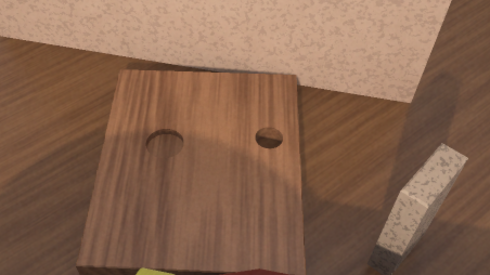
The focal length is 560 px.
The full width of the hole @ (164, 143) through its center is 0.8 in.
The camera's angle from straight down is 40 deg.
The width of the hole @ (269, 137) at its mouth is 0.6 in.
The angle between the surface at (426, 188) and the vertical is 90 deg.
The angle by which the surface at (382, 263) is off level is 90 deg.
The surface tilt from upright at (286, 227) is 90 deg.
